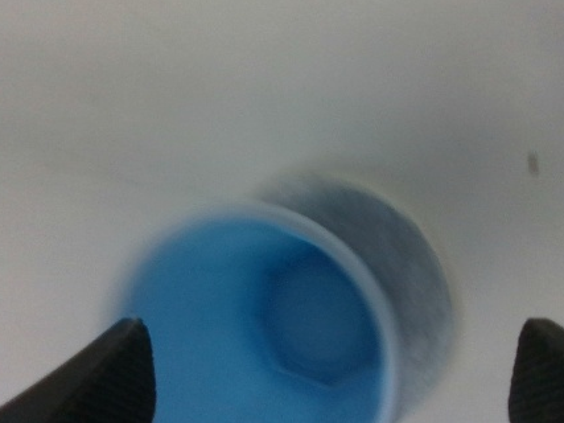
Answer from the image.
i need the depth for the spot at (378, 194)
That's 20.3 centimetres.

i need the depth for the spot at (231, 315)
That's 21.2 centimetres.

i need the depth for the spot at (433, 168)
That's 19.9 centimetres.

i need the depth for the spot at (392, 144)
That's 20.2 centimetres.

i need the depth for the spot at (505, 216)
That's 19.3 centimetres.

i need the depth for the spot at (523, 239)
That's 19.1 centimetres.

